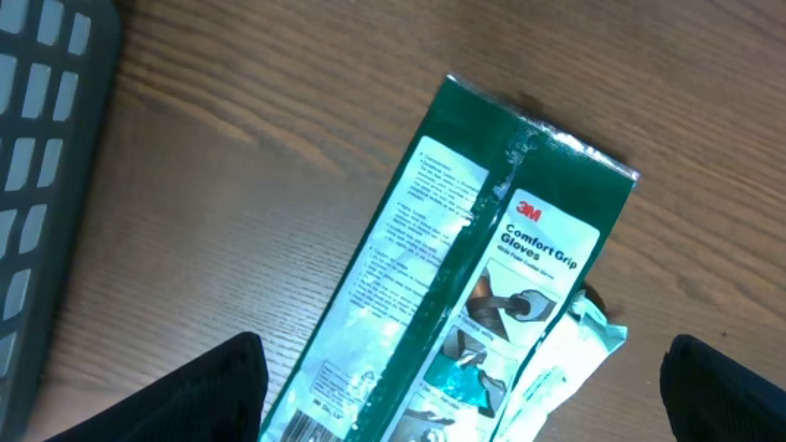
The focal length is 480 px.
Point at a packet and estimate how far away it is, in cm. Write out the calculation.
Position in the image: (502, 204)
Opposite edges: (351, 262), (530, 357)
Span in the image = √((530 - 351)² + (357 - 262)²) = 203 px
Real span ≈ 12.9 cm
Depth = focal length × real span / span in the image = 480 × 12.9 / 203 = 30.5 cm
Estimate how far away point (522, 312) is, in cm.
29.1
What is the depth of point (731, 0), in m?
0.328
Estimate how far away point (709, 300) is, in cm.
33.7
